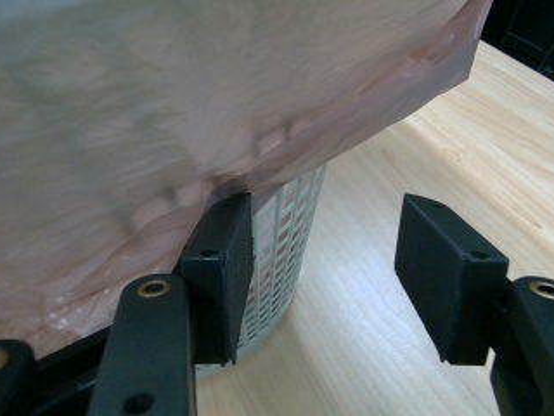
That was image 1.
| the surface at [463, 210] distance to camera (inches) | 12.8 |
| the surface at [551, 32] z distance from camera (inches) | 47.1 |
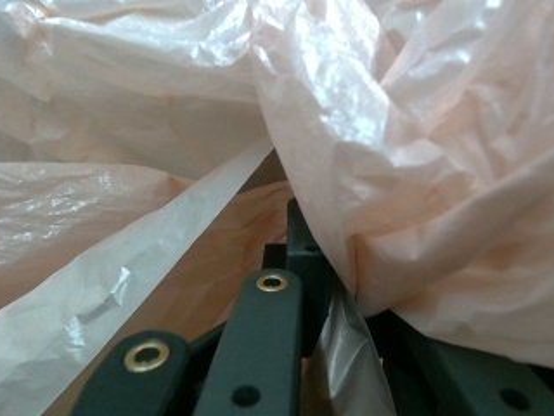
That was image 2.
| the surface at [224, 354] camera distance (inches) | 2.2 |
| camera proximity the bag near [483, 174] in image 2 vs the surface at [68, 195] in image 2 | bag near [483, 174] in image 2 |
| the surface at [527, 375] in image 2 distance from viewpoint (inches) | 2.0 |
